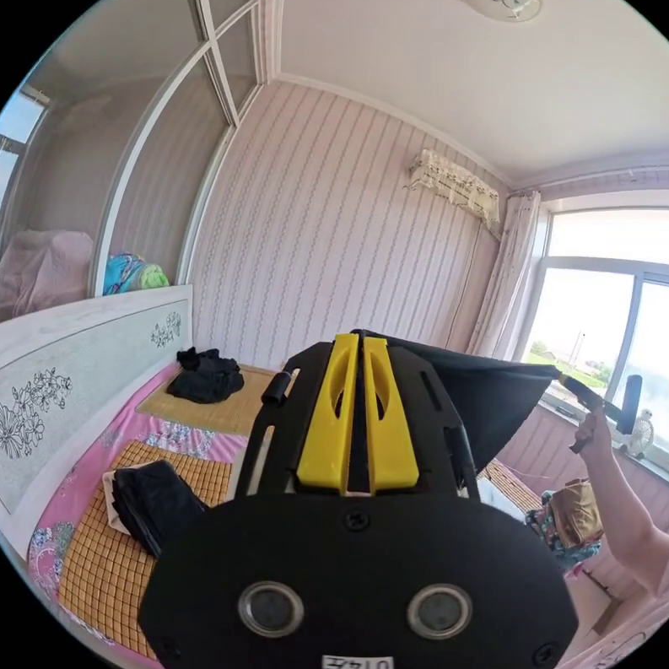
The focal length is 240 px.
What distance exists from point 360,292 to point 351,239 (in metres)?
0.490

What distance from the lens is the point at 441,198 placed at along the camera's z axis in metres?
2.032

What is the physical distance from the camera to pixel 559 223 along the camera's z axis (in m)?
1.789

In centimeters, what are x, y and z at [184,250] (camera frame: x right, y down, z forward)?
(-122.4, -66.0, 165.4)

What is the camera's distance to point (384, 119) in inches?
67.01

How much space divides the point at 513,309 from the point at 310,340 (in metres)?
2.226

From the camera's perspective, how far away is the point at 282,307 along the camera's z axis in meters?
2.043

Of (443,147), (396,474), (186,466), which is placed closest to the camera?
(396,474)

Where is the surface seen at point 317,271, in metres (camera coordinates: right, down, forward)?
(-0.155, -0.546, 2.022)

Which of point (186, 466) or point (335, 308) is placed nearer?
point (186, 466)

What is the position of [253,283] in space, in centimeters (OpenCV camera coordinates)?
(-68.8, -42.6, 192.8)

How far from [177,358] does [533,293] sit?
3.564m

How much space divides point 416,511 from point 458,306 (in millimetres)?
2759

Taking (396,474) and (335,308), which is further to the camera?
(335,308)

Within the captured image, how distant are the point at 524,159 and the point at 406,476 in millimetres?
3197

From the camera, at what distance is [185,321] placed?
1.708m

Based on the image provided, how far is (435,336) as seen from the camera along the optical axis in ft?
8.067

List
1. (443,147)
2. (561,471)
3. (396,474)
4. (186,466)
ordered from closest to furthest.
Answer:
(396,474) → (186,466) → (561,471) → (443,147)

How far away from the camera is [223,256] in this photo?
5.940 feet

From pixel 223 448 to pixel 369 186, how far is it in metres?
2.236

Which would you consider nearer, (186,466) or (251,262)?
(186,466)

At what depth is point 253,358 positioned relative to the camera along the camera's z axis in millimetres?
2099

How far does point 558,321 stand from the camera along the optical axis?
5.746ft
